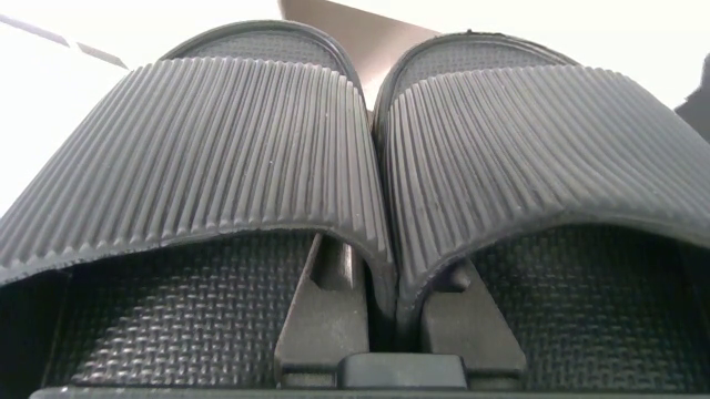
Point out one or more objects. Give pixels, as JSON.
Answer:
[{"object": "black slippers", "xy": [255, 155]}]

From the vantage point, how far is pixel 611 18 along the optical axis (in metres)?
0.428

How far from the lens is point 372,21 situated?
57.0 centimetres

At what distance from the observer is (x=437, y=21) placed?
0.540 meters

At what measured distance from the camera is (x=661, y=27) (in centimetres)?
40.8
